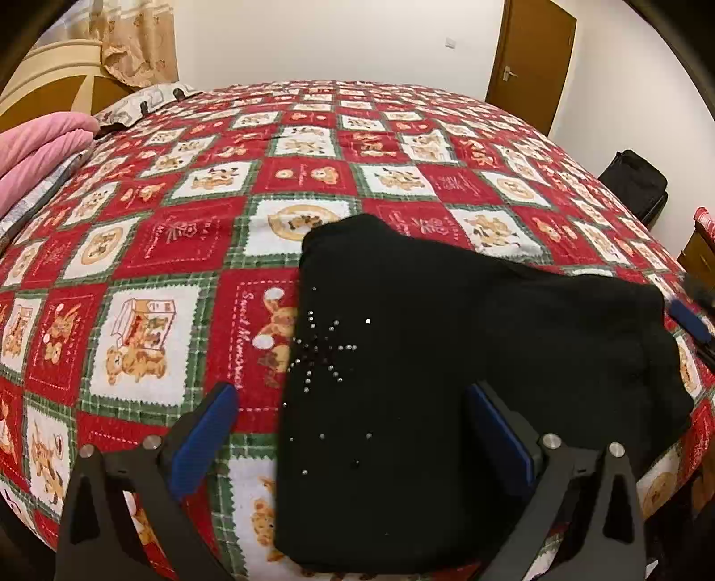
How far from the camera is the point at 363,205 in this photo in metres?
0.22

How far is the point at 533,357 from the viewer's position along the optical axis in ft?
0.37

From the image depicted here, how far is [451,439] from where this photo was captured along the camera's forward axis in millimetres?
94

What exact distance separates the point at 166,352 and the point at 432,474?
0.14 m

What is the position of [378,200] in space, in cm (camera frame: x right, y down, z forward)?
(2.6, -9.2, 22.8)

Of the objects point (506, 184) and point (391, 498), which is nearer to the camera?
point (391, 498)

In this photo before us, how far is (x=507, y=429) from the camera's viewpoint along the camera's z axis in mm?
73

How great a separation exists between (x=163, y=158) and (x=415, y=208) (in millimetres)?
367

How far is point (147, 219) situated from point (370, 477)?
0.833 feet

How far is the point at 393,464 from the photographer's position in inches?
3.48

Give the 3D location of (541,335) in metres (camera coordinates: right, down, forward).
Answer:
(0.102, 0.016, 0.118)

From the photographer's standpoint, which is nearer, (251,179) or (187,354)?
(187,354)

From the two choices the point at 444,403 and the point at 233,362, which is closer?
the point at 444,403

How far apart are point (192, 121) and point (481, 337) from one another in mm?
645

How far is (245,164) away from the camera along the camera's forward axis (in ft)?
0.84

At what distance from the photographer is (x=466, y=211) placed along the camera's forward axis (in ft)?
0.78

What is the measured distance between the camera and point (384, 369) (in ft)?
0.35

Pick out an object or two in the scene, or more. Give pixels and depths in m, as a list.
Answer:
- black pants (446,402): 0.103 m
- quilted bed (178,232): 0.174 m
